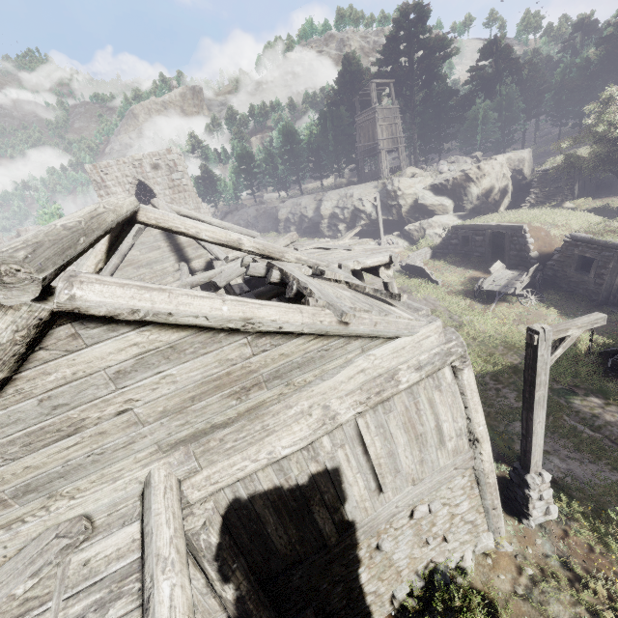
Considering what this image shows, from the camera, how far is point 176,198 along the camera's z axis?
71.7ft

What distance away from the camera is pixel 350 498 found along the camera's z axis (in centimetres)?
510

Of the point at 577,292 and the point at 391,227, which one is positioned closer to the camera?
the point at 577,292

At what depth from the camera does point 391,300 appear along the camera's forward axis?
6.22 m

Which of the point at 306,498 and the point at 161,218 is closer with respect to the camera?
the point at 306,498

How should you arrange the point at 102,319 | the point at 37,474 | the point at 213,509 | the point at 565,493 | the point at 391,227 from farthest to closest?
the point at 391,227 > the point at 565,493 > the point at 213,509 > the point at 37,474 > the point at 102,319

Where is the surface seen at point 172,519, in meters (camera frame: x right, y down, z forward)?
(-1.47, 2.28, 3.33)

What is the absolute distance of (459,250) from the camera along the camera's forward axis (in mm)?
21531

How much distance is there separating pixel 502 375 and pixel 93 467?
12.0 meters

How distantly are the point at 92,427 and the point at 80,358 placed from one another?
0.88m

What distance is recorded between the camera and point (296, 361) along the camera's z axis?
422cm

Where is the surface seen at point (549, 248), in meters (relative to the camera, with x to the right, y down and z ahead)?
(13.01, -3.26, 16.69)

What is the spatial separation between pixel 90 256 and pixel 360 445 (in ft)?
22.1

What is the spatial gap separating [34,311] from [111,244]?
190 inches

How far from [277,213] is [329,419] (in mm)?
42136

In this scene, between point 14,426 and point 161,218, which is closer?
point 14,426

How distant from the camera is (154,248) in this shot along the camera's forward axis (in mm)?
15555

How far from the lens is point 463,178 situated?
24.1 metres

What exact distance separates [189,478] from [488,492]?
5.94 m

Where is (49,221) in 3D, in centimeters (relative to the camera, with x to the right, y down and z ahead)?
(-2682, -904, 3197)

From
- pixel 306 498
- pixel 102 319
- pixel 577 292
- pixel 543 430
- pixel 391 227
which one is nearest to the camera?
pixel 102 319

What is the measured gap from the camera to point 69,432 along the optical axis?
11.1 feet

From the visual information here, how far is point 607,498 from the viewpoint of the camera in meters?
7.15
